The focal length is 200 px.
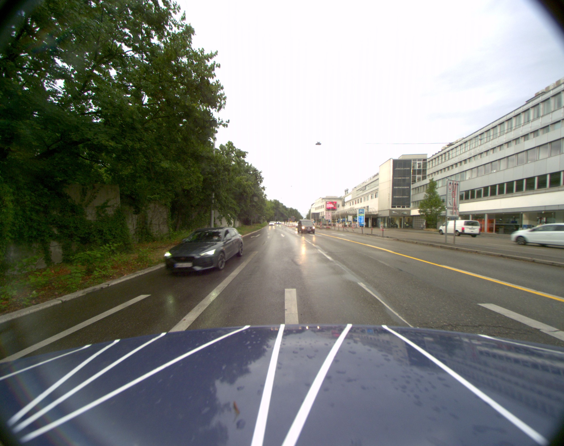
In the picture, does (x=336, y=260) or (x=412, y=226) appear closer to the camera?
(x=336, y=260)

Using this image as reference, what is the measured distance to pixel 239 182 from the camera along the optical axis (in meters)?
29.4

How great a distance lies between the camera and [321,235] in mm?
21379

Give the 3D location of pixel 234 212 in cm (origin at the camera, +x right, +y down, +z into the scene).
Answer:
(-658, -176, 2698)

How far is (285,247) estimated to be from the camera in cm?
1292

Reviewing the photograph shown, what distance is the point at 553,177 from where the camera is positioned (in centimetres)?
2310

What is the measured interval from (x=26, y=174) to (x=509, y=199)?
143 feet

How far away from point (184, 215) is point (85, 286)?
13.1m

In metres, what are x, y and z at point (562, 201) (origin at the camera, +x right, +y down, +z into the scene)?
(29.29, -2.51, 20.79)

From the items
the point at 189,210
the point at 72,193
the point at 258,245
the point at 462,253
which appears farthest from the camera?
the point at 189,210

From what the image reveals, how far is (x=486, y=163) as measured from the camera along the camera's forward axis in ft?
99.3

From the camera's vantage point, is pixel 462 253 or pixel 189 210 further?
pixel 189 210

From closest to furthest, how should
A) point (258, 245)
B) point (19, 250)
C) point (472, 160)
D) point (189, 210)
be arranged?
point (19, 250), point (258, 245), point (189, 210), point (472, 160)

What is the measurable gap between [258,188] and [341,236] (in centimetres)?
2165

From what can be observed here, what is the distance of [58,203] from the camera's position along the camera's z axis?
23.8 feet

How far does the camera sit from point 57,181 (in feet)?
24.1

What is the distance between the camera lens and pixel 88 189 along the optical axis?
7.49 m

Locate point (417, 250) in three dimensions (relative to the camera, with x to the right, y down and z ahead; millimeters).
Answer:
(7162, 1360, 10559)

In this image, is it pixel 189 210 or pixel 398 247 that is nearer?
pixel 398 247

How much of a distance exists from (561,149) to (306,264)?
33.2 m

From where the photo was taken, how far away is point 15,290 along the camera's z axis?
4703mm

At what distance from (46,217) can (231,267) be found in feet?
21.6

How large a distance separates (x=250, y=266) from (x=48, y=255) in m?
7.08
